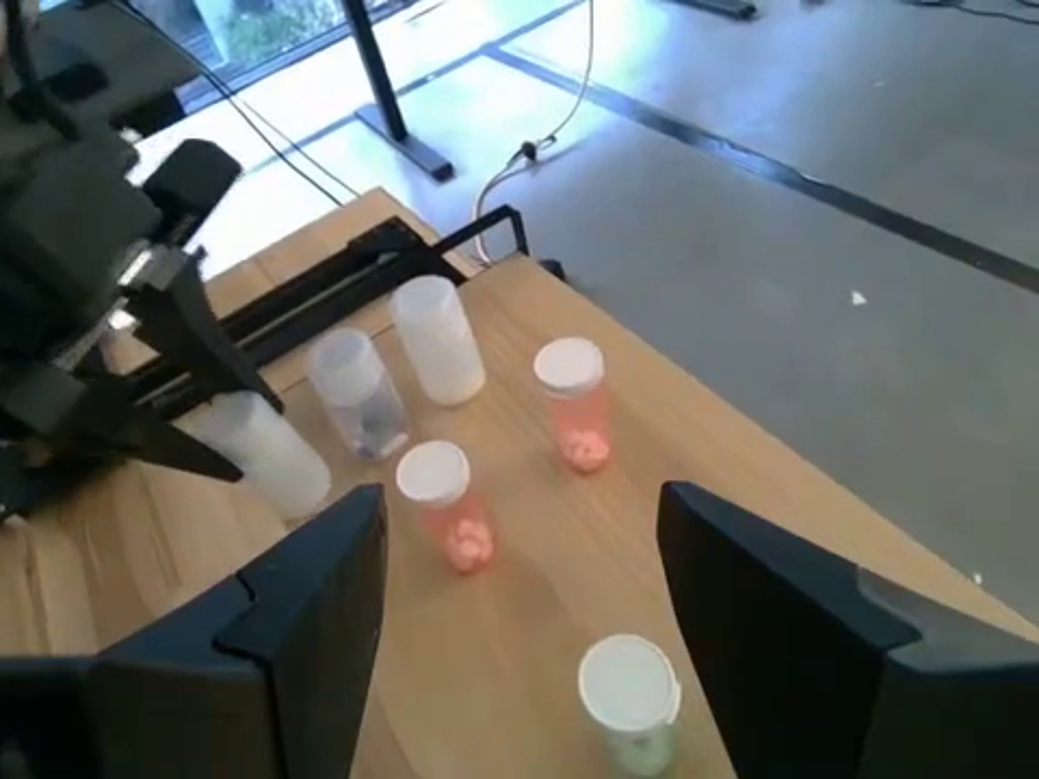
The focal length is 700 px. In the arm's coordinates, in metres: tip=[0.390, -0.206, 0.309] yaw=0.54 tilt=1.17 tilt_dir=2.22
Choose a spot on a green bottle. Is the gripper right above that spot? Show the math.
Green bottle: pixel (630, 697)
Where the gripper would land: (610, 745)
Offset right in the picture ≈ 0.007 m
Offset up in the picture ≈ 0.011 m
Picture right, in the arm's axes = (cos(yaw), sin(yaw)) = (cos(0.54), sin(0.54)) = (0.858, 0.514)
Picture up, in the arm's axes = (-sin(yaw), cos(yaw)) = (-0.514, 0.858)
Move = offset right · picture right + offset up · picture up = 0.007 · (0.858, 0.514) + 0.011 · (-0.514, 0.858) = (0.000, 0.013) m
Target = tip + move = (0.390, -0.206) + (0.000, 0.013) = (0.390, -0.193) m
Distance to move = √(0.000² + 0.013²) = 0.013 m
Lined up (within 0.02 m)? 0.013 < 0.02, so yes
